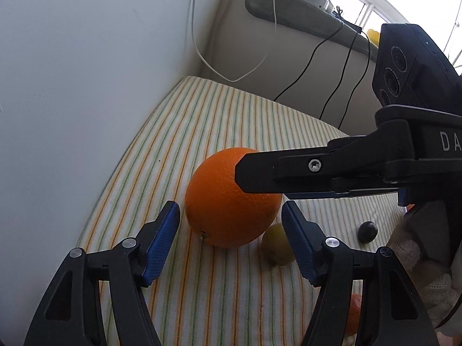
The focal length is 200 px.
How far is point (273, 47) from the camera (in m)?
0.38
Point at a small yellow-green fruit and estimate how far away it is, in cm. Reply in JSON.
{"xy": [276, 248], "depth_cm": 12.6}
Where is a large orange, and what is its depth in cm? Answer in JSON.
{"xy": [226, 216], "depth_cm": 10.4}
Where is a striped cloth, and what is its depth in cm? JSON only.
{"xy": [214, 301], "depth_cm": 10.2}
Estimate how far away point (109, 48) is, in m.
0.09
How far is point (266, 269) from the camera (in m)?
0.13
